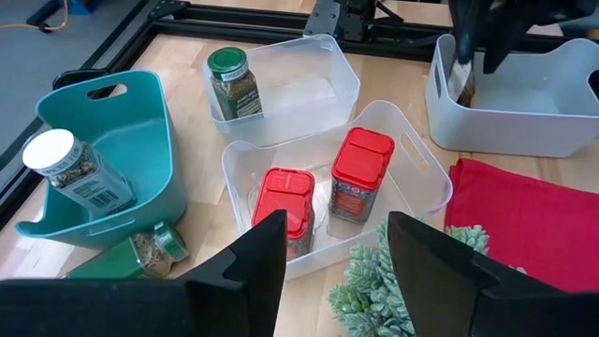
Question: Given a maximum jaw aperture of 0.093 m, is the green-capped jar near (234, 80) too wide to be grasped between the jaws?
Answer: No

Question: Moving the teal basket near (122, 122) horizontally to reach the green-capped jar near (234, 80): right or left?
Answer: right

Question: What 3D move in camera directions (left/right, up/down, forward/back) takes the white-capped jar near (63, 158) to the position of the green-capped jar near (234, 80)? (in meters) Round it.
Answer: right: 0.14; up: 0.09; forward: 0.07

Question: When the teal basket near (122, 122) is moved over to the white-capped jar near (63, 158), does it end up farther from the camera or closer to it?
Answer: closer

